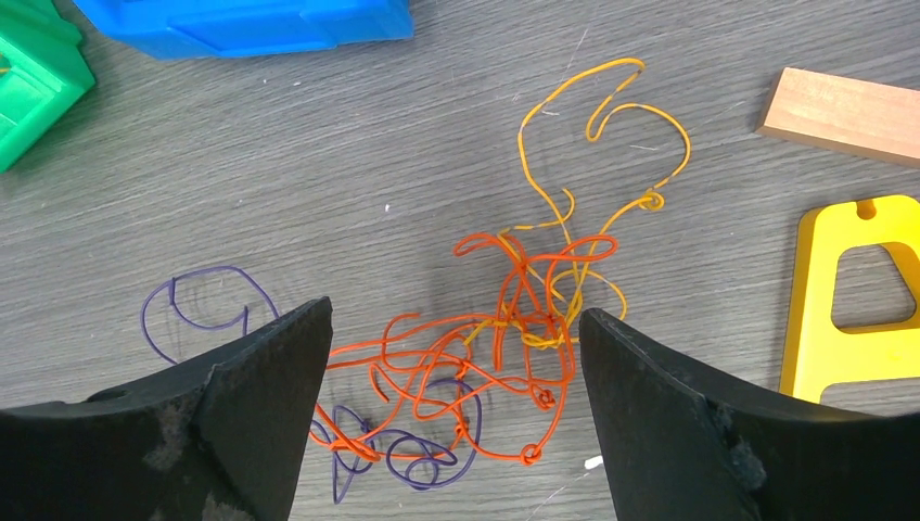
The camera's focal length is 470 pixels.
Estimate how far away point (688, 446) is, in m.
0.078
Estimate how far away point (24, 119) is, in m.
0.270
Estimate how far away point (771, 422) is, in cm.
5.8
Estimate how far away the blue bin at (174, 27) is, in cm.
23.1
